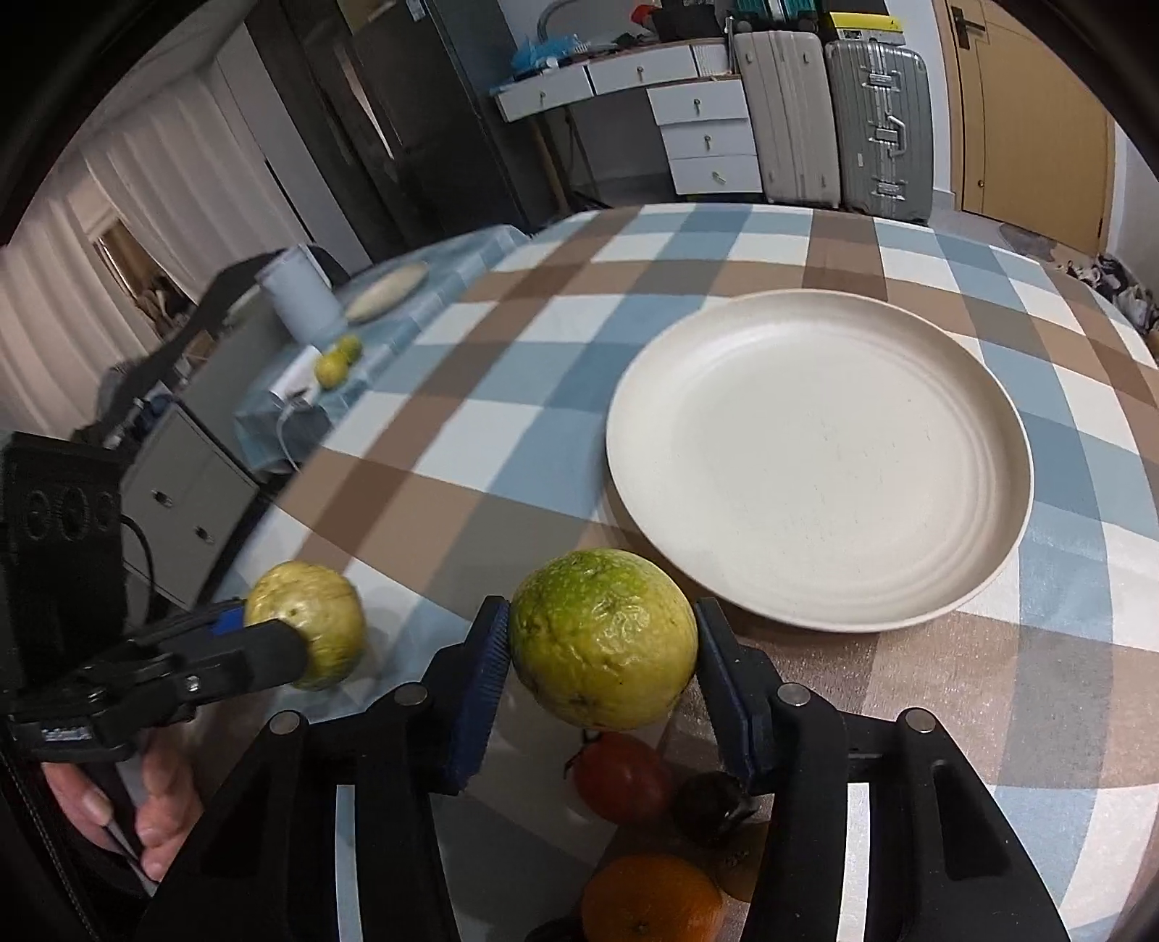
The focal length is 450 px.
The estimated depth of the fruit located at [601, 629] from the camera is 9 cm.
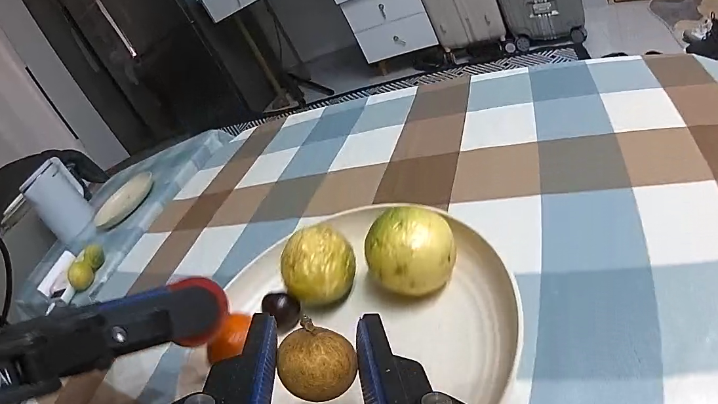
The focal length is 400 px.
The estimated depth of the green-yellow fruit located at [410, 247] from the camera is 19 cm.
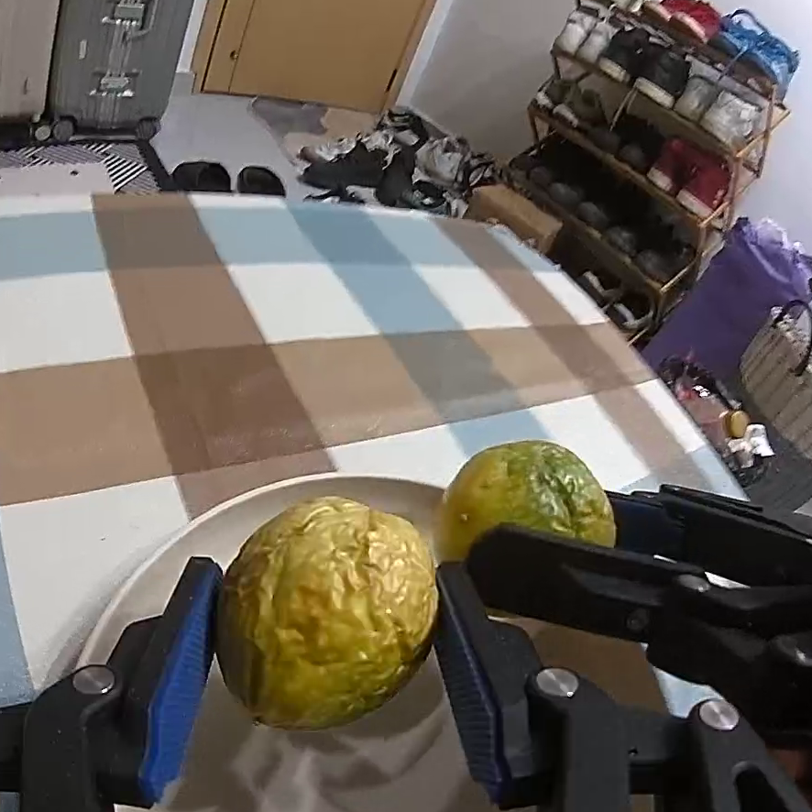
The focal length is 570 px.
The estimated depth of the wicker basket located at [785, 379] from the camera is 77 cm.
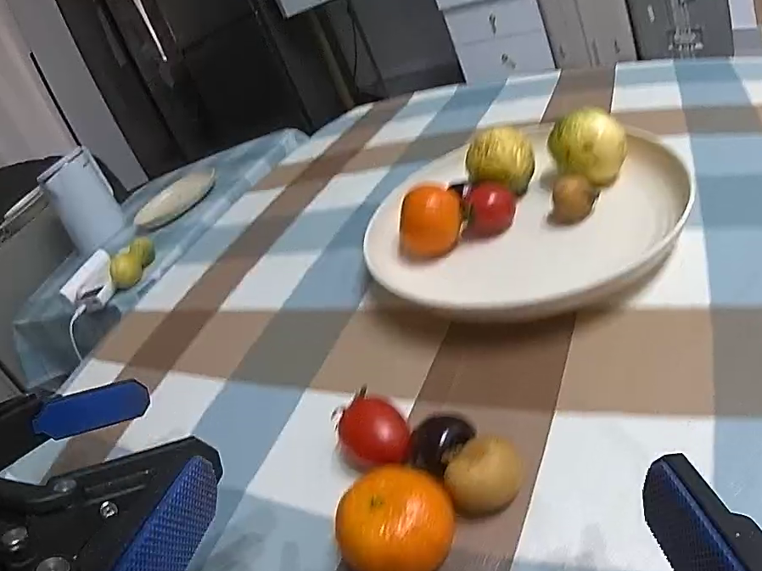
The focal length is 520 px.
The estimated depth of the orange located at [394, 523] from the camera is 16 cm.
